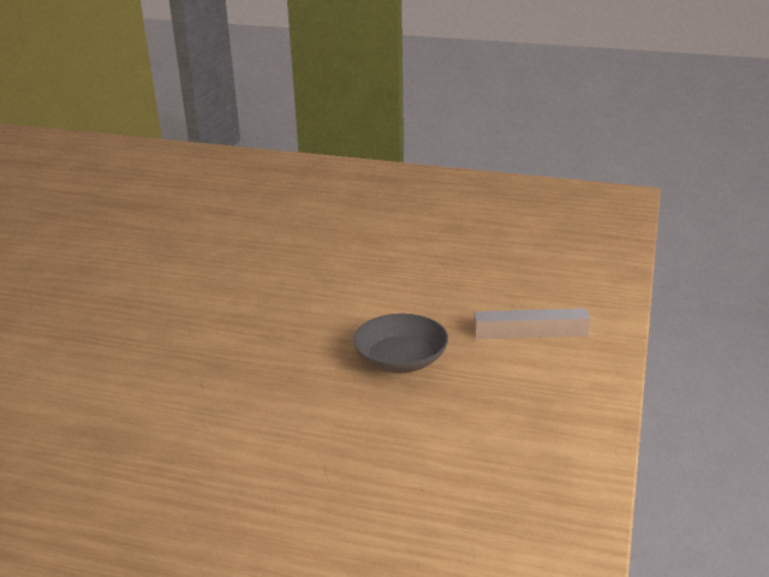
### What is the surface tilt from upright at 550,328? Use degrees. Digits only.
0

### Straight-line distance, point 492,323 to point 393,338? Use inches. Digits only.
3.8

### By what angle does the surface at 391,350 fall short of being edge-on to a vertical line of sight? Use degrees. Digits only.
90

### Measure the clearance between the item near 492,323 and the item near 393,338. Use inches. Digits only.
1.4

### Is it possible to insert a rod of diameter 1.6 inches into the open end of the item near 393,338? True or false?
True.

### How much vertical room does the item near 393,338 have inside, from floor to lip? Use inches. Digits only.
0.7

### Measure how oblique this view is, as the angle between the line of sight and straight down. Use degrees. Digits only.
61

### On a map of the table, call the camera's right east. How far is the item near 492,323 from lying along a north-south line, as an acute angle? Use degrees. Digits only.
90

